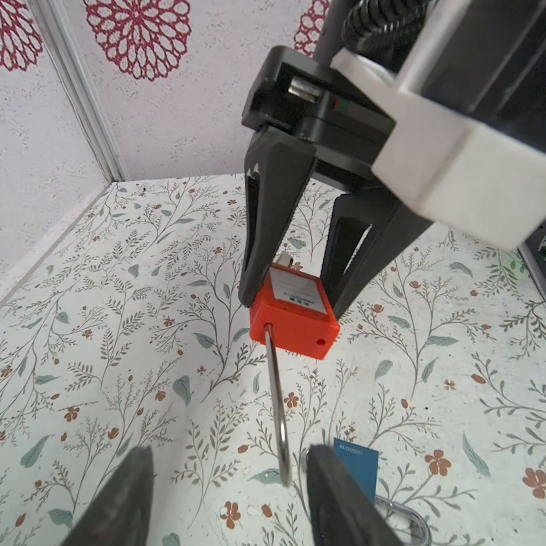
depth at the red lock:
15.5 cm
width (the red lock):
4.0 cm
